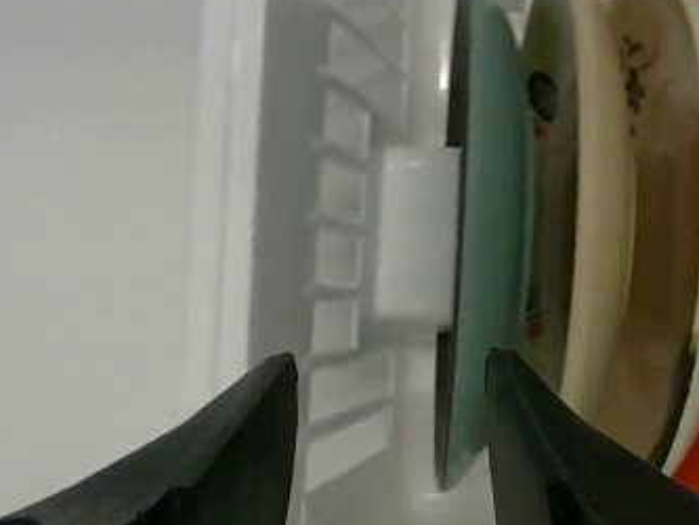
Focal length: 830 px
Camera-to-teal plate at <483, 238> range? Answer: 18.9 cm
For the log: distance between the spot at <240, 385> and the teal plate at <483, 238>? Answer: 8.2 cm
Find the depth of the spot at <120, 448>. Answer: 36.3 cm
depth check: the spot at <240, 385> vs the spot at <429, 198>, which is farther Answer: The spot at <429, 198>
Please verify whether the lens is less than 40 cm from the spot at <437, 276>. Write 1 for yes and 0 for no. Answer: 1
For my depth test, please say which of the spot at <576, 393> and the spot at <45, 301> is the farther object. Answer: The spot at <45, 301>
